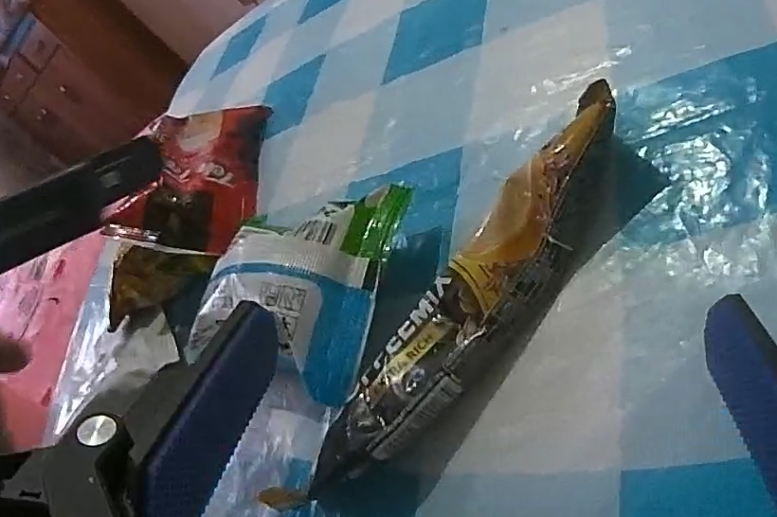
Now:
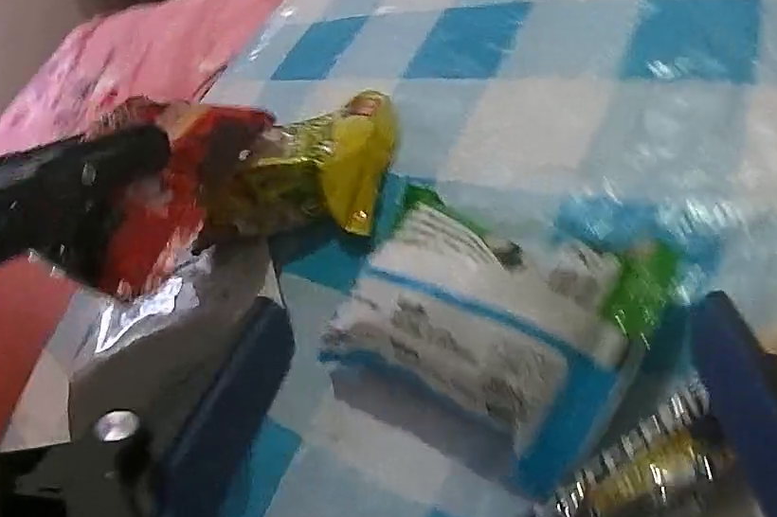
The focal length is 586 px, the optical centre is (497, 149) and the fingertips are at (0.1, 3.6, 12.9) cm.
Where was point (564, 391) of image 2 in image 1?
[322, 311]
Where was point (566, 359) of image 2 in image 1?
[317, 285]
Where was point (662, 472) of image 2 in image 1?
[419, 360]
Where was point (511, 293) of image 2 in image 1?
[274, 249]
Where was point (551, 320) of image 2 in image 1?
[300, 260]
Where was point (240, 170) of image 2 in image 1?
[126, 252]
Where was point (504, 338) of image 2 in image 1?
[269, 282]
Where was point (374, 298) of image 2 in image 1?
[208, 297]
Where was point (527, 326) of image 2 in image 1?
[284, 269]
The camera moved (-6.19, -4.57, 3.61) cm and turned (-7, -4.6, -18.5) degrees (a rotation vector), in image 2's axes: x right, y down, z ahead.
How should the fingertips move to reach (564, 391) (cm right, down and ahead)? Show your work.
In image 1: (322, 311)
Lens distortion: too large to triangulate
Estimated depth ≈ 12.9 cm
Right of the camera ≈ 1.6 cm
Down from the camera ≈ 5.7 cm
Offset = (right, down, depth) − fingertips = (1.6, 5.7, 12.9) − (0.1, 3.6, 12.9) = (1.5, 2.1, 0.0) cm
Between the fingers? no
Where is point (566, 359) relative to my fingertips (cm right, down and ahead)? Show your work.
In image 1: (317, 285)
Lens distortion: too large to triangulate
Estimated depth ≈ 13.1 cm
Right of the camera ≈ 1.6 cm
Down from the camera ≈ 5.0 cm
Offset = (right, down, depth) − fingertips = (1.6, 5.0, 13.1) − (0.1, 3.6, 12.9) = (1.5, 1.4, 0.2) cm
Between the fingers? maybe
